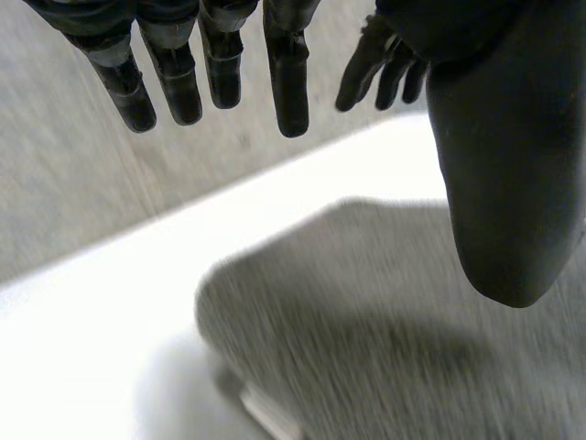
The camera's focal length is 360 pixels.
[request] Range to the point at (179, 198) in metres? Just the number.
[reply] 0.65
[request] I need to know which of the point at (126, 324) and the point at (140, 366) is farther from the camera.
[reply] point at (126, 324)
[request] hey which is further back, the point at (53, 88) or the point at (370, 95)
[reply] point at (370, 95)
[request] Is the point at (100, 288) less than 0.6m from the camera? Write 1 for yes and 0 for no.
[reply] 1
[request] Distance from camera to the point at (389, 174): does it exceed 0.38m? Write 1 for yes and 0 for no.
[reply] 1
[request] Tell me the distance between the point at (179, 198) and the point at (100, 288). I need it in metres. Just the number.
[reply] 0.25
